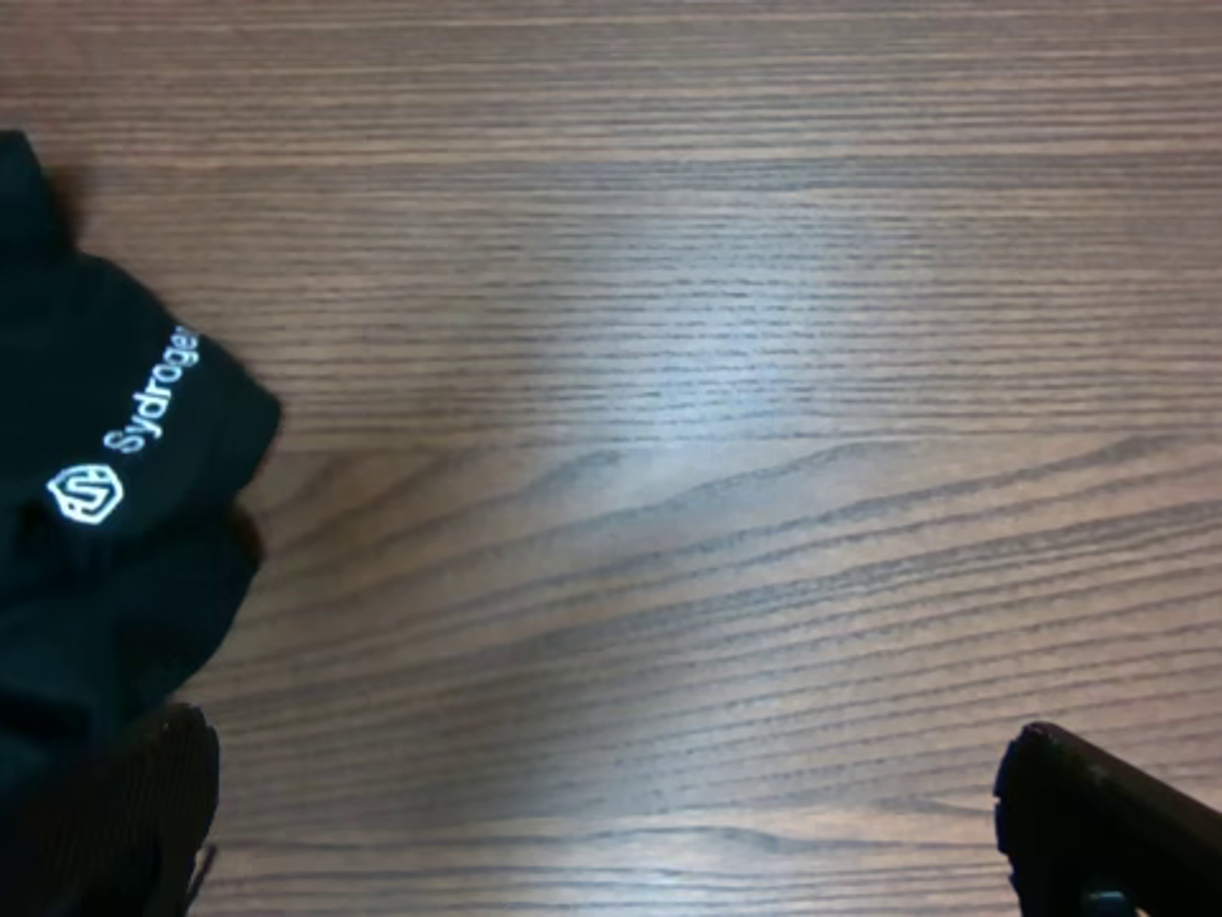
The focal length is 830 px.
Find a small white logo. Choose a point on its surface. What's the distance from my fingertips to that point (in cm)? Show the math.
Where the fingertips would meet: pixel (604, 753), depth ≈ 9.5 cm
Small white logo: pixel (87, 487), depth ≈ 21.4 cm
Forward = object depth - fingertip depth = 21.4 - 9.5 = 11.9 cm
Right of the fingertips ≈ -13.6 cm
Down from the fingertips ≈ -2.7 cm
Total distance = √(forward² + right² + down²) = √(11.9² + (-13.6)² + (-2.7)²) = 18.3 cm
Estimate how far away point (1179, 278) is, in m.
0.275
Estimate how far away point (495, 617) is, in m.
0.263
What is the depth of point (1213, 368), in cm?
27.7
